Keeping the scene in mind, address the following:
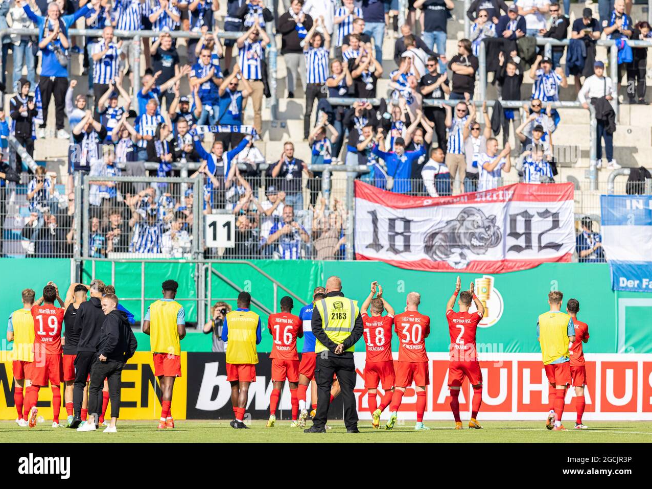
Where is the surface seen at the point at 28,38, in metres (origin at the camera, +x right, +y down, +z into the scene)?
(-5.56, -3.85, 22.73)

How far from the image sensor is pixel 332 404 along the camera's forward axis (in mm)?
18469

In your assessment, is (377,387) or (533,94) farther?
(533,94)

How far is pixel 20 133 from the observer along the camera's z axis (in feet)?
71.2

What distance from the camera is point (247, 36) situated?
2297 cm

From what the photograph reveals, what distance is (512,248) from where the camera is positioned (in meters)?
20.6

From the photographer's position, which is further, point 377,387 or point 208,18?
point 208,18

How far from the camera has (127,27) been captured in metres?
23.3

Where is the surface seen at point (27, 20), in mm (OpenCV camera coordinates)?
(-5619, -4211, 22855)

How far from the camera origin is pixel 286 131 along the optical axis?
23718 millimetres

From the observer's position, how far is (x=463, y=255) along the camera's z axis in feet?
67.5

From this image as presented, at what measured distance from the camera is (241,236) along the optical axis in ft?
65.1

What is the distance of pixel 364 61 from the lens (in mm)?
22922

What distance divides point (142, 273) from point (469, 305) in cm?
573

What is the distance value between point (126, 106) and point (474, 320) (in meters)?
9.25

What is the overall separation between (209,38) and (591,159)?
25.2ft

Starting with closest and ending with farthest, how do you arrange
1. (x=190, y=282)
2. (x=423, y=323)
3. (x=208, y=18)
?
(x=423, y=323)
(x=190, y=282)
(x=208, y=18)

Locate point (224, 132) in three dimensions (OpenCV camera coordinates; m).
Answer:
(-1.85, -2.04, 22.08)

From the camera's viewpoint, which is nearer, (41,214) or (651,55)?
(41,214)

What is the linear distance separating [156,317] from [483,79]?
10061 millimetres

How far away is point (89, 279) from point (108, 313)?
16.6 ft

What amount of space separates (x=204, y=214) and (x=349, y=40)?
573cm

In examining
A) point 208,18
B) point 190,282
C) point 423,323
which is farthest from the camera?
point 208,18
